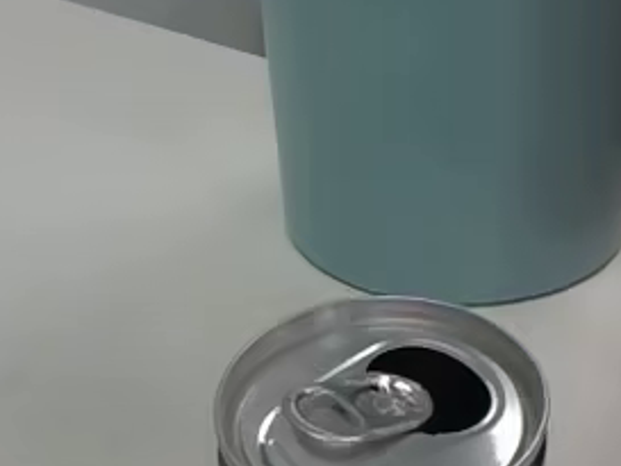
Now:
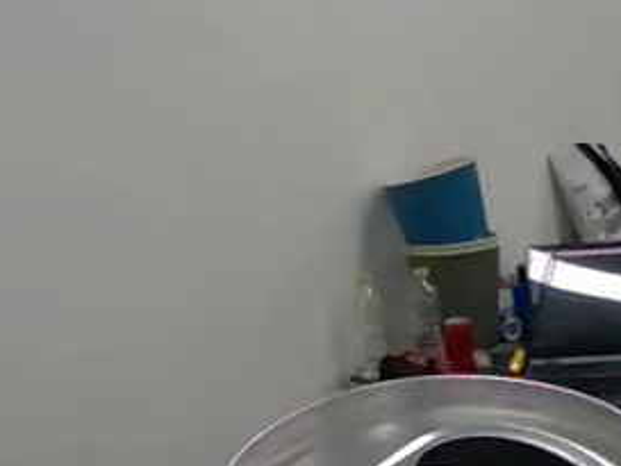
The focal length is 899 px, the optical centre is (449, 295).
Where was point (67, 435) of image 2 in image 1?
out of view
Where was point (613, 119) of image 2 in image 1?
out of view
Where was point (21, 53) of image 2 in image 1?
out of view
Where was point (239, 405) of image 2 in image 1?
out of view
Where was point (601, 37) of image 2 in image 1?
out of view
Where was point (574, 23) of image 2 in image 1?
out of view
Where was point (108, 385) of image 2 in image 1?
out of view
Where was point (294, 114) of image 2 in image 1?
out of view
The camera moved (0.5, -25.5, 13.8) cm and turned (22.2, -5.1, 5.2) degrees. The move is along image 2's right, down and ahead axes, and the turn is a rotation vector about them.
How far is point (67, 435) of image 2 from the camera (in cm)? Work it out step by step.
In image 1: out of view, so can't triangulate
Estimated depth ≈ 128.9 cm
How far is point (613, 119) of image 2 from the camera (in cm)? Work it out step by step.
In image 1: out of view, so can't triangulate
Estimated depth ≈ 262.1 cm
